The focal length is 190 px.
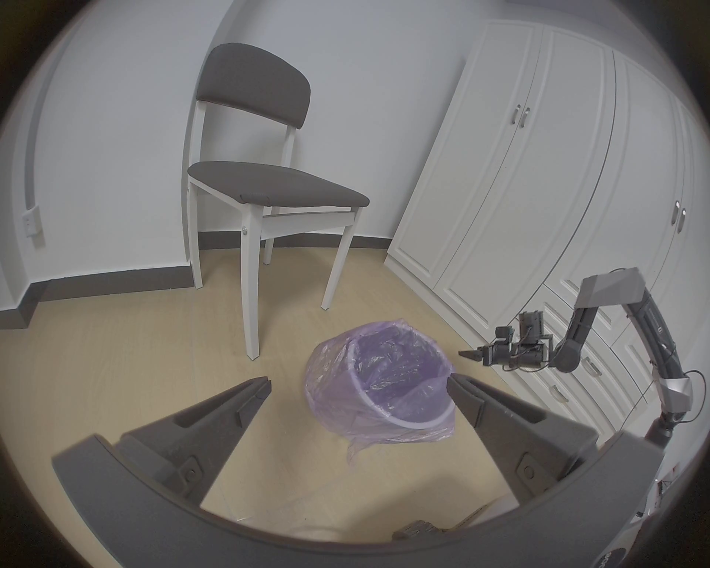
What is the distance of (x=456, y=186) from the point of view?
0.801 m

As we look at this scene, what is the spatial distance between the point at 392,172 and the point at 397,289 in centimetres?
72.9

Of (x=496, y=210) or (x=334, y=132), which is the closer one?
(x=496, y=210)

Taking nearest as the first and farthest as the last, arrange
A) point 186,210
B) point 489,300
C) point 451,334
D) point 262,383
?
1. point 262,383
2. point 186,210
3. point 489,300
4. point 451,334

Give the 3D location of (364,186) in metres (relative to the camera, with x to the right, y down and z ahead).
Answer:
(0.059, -0.579, 1.052)

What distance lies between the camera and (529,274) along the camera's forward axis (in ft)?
1.972

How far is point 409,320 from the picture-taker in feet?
2.808

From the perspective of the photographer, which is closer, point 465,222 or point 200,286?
point 200,286

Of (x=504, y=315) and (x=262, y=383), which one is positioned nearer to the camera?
(x=262, y=383)

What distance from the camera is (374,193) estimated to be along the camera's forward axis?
3.677ft

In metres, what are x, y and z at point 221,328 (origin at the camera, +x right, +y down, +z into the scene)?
(-0.406, 0.133, 0.507)

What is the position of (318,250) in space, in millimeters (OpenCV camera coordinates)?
(-211, -205, 1121)

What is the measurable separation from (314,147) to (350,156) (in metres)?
0.207

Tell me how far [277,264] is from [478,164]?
1058 millimetres

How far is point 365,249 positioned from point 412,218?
17.24 inches

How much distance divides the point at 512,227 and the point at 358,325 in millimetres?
757

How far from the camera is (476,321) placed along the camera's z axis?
800 mm

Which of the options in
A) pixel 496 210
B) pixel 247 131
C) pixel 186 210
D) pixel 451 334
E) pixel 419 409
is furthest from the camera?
pixel 451 334

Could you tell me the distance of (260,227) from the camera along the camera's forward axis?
28.8 centimetres

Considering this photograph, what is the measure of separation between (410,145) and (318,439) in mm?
1448

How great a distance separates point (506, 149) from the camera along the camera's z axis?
0.575 m

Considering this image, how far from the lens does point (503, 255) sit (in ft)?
2.234

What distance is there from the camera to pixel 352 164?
3.025 feet
